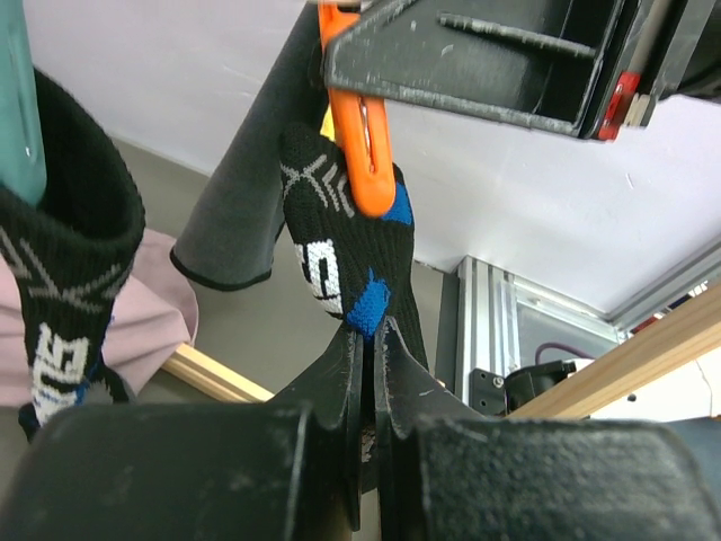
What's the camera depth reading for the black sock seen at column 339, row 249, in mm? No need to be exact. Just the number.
125
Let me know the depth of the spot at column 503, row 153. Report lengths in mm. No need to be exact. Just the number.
587
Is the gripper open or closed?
Closed on a sock
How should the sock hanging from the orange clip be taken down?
Hold the sock and open the clip before pulling.
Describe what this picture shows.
A black gripper pinches a black sock with white and blue markings that hangs from an orange clip, while another black sock, a teal clip and grey and pink fabric can be seen to the left.
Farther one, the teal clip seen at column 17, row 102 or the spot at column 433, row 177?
spot at column 433, row 177
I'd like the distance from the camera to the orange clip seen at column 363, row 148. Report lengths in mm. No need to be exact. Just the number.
134
